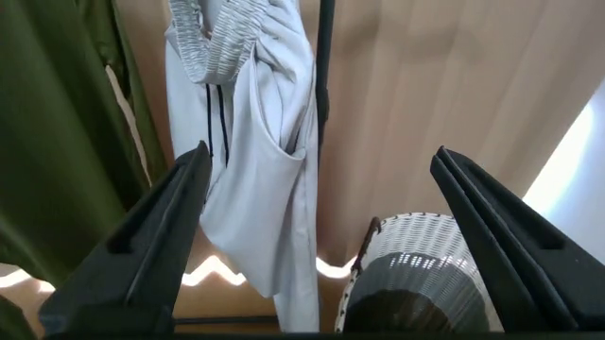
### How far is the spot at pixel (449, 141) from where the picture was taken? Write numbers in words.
ninety centimetres

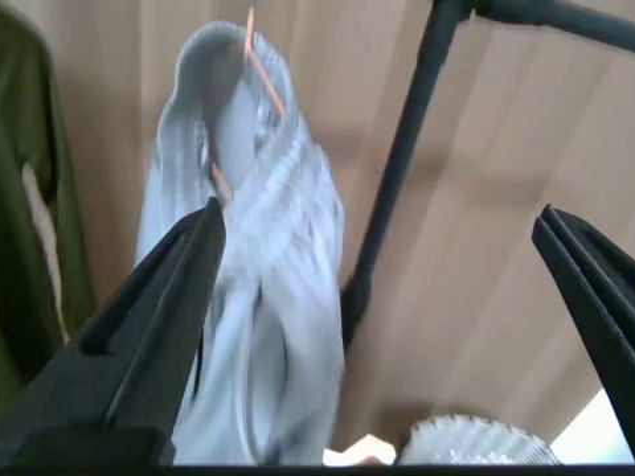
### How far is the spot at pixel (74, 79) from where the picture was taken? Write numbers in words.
fifty centimetres

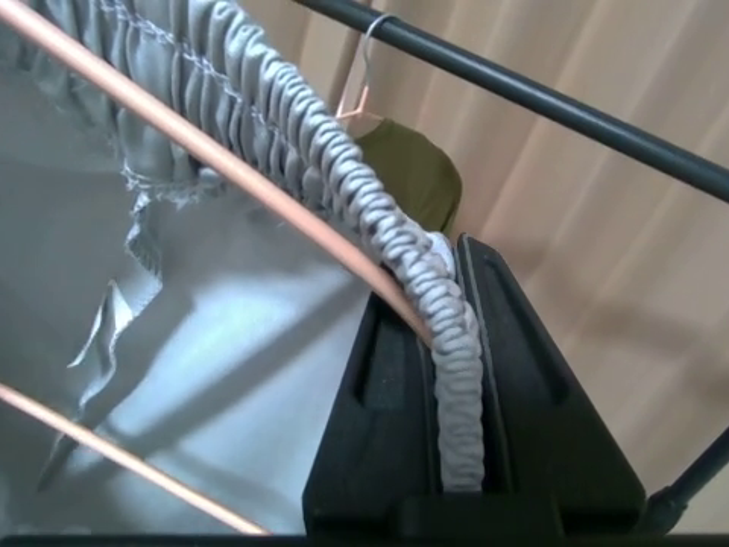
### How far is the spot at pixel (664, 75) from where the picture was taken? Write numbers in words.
forty-nine centimetres

